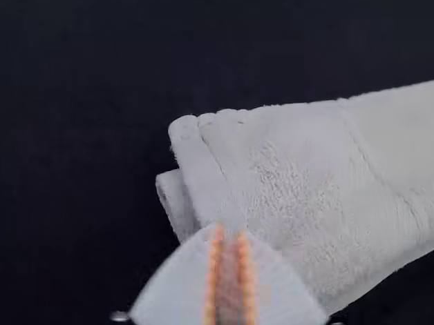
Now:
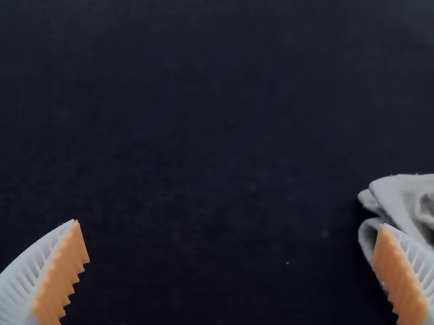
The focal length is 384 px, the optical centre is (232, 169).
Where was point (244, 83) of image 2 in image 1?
out of view
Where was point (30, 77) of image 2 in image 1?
out of view
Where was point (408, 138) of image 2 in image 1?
[386, 19]
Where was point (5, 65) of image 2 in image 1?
out of view
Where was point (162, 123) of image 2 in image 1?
[75, 60]
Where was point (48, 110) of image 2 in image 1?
out of view
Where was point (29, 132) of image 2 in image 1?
out of view
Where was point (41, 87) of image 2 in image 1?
out of view
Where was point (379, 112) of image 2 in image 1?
out of view
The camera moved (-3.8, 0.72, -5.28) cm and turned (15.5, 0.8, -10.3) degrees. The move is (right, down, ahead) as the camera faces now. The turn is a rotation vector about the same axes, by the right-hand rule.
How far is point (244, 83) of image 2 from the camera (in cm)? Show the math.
Match in image 1: out of view, so can't triangulate
Depth by eye ~ 31.0 cm
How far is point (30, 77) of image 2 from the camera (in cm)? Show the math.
Match in image 1: out of view, so can't triangulate
Depth by eye ~ 26.1 cm
